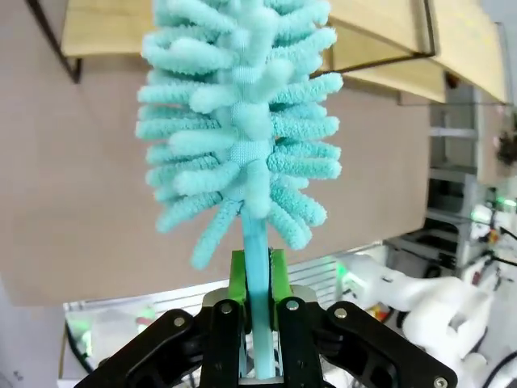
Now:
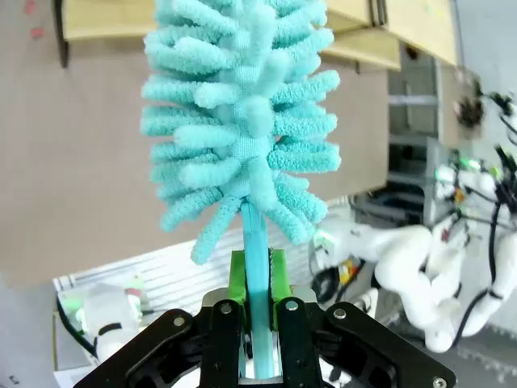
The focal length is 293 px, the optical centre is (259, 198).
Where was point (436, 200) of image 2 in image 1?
[470, 241]
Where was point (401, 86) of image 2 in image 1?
[440, 118]
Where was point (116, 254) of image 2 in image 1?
[124, 287]
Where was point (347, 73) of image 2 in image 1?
[388, 104]
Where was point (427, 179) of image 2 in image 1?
[463, 217]
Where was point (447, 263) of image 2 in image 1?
[476, 307]
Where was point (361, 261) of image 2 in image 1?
[390, 308]
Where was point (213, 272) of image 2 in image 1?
hidden
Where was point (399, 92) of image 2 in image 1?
[439, 124]
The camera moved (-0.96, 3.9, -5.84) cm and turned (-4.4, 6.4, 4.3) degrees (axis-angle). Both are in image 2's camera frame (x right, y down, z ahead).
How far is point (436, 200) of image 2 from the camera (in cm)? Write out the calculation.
Match in image 1: (470, 241)
Lens distortion: too large to triangulate
Depth by eye ≈ 175.6 cm
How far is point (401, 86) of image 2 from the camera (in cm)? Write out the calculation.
Match in image 1: (440, 118)
Lens distortion: too large to triangulate
Depth by eye ≈ 264.0 cm
